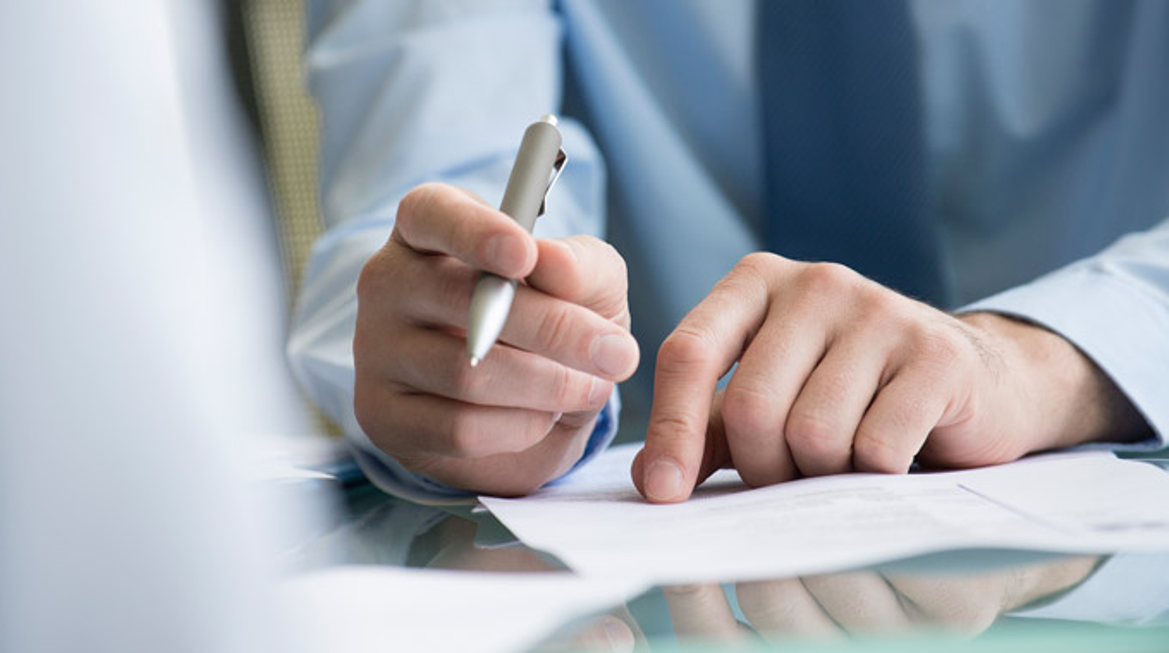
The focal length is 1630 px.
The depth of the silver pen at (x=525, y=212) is 54.1cm.
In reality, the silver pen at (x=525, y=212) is 1.3cm wide.
